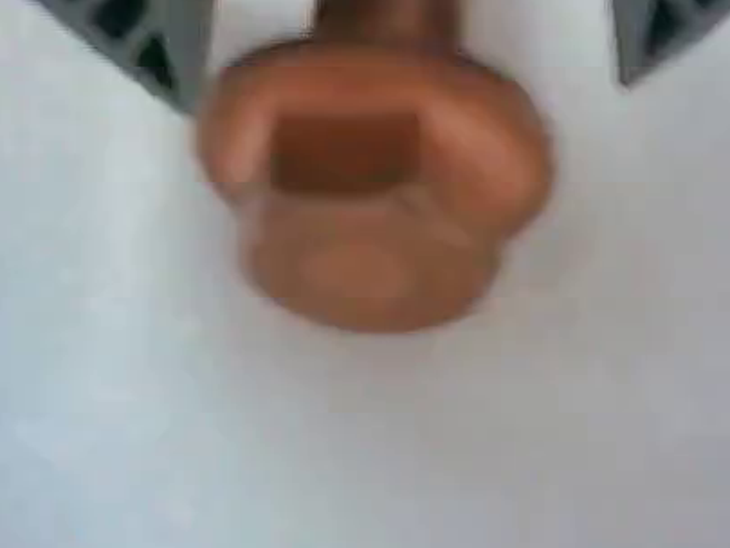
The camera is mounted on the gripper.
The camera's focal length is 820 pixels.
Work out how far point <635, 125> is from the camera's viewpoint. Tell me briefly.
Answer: 4.1 inches or so.
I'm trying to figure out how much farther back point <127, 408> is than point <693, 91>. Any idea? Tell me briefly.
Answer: Looks like 1.1 inches.
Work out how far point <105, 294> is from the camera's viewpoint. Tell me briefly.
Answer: Somewhere near 4.6 inches.
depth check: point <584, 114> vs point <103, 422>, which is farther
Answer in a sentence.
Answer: Point <103, 422>, it's more distant.
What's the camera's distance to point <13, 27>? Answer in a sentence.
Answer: Point <13, 27> sits about 3.6 inches away.
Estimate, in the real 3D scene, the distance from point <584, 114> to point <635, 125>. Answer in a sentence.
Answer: I get 0.3 inches.
